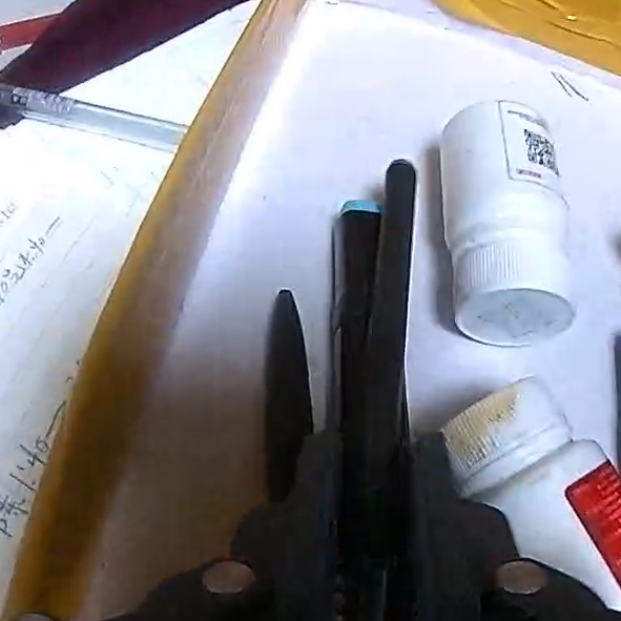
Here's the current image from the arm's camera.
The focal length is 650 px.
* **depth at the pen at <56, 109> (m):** 0.18
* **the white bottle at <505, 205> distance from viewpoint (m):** 0.15
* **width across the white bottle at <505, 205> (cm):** 3
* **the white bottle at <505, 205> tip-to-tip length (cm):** 6
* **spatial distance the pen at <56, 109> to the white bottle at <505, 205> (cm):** 14
